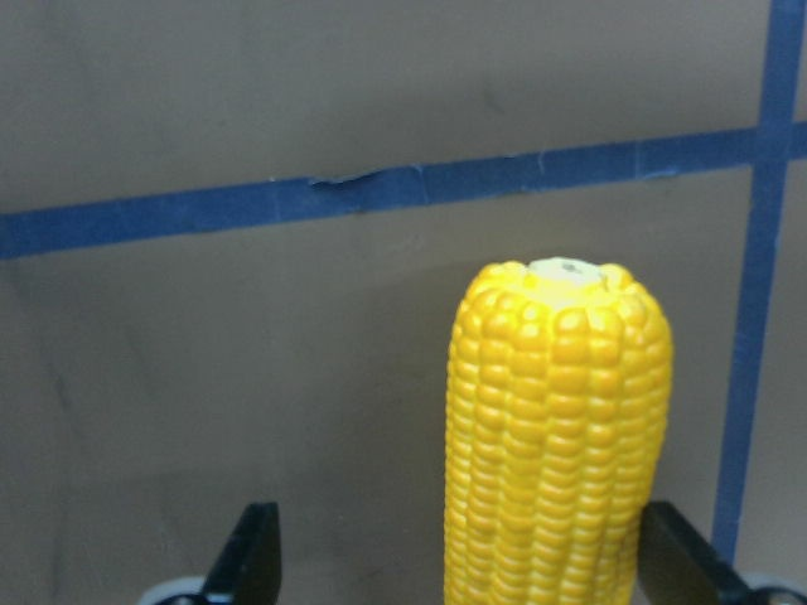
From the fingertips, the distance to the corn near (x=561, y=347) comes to 67 millimetres.
